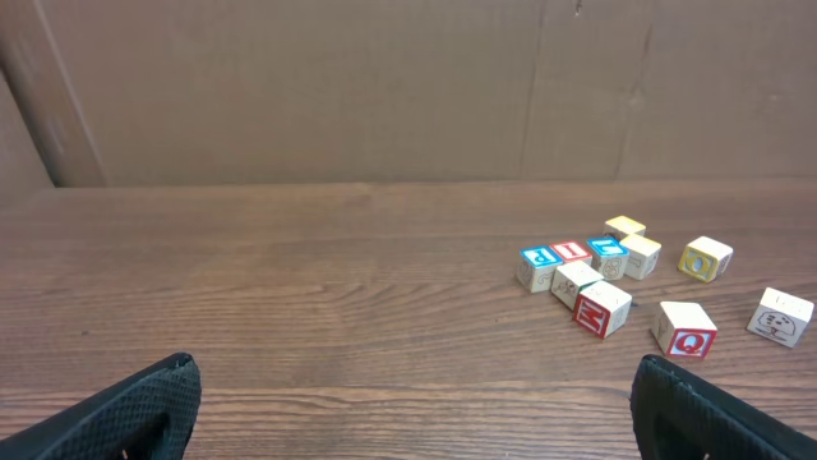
More than 2 centimetres wide: is that true of the pale wooden block located at <603, 304>? Reply YES or NO. -> YES
The pale wooden block located at <603, 304> or the yellow cube located at <707, 254>, which one's closer? -> pale wooden block
